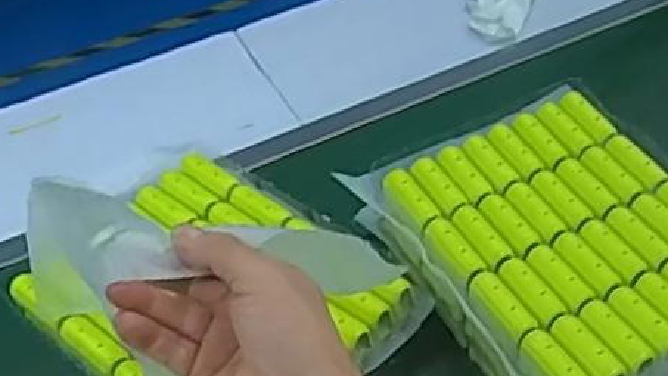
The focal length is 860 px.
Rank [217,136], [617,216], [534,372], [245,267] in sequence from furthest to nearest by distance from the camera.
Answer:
1. [217,136]
2. [617,216]
3. [534,372]
4. [245,267]

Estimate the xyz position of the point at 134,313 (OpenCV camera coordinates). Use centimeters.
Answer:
(-9.5, 6.1, 42.0)

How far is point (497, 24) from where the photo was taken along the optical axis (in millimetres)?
1249

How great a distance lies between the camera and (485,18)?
49.87 inches

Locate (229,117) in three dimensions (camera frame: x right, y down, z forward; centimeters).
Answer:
(-13.5, -9.1, 115.9)

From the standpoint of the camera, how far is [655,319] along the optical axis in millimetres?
732

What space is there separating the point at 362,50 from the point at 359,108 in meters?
0.165

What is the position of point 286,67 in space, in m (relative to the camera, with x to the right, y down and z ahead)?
(-0.065, -0.170, 1.251)

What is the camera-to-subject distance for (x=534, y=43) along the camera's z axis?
124.6 cm

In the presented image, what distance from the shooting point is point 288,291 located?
410 mm

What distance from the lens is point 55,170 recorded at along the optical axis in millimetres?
1112

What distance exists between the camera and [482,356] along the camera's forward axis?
0.808m

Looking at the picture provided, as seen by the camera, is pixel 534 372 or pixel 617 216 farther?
pixel 617 216

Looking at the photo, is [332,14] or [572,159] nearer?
[572,159]

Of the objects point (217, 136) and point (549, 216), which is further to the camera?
point (217, 136)

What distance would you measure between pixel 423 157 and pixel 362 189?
0.074 metres

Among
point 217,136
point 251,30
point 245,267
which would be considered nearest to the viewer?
point 245,267

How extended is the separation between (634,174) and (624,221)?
0.236 feet

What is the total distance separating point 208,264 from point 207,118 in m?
0.754

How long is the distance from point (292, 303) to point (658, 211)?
1.770ft

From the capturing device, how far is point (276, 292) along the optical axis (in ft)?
1.339

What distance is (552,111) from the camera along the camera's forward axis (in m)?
0.946

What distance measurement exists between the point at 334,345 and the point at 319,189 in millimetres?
641
